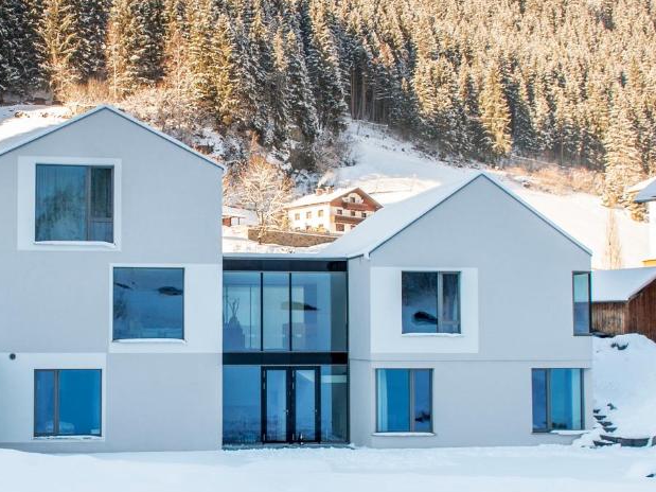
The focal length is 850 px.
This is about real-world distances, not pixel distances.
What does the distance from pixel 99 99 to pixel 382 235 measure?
48216 mm

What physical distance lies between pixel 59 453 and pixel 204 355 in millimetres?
3790

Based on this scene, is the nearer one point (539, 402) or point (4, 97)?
point (539, 402)

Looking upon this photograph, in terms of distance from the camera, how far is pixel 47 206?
733 inches

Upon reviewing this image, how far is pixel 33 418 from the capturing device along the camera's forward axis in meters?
18.0

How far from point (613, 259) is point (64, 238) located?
137 feet

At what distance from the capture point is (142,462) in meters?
15.3

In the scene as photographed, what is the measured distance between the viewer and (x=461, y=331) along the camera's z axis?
2068 cm

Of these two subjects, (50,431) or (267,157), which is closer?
(50,431)

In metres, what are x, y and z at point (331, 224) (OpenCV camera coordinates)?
(0.17, -1.41, 56.15)

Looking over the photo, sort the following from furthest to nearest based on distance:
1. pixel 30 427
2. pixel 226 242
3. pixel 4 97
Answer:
pixel 4 97 > pixel 226 242 > pixel 30 427

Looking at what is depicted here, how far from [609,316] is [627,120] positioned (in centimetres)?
5453

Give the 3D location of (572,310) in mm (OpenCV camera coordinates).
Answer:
(5950, 1580, 21461)

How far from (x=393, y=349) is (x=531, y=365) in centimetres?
346

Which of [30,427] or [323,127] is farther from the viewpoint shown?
[323,127]

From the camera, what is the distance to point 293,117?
6823 cm

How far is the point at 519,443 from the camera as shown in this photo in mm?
20657

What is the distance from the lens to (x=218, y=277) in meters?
19.4

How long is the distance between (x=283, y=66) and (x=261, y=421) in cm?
5153

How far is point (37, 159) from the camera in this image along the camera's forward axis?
18574 millimetres

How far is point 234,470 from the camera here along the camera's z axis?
14894 mm

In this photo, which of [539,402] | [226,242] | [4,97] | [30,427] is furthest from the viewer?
[4,97]

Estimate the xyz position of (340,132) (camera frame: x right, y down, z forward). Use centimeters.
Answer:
(106, -1006, 7632)
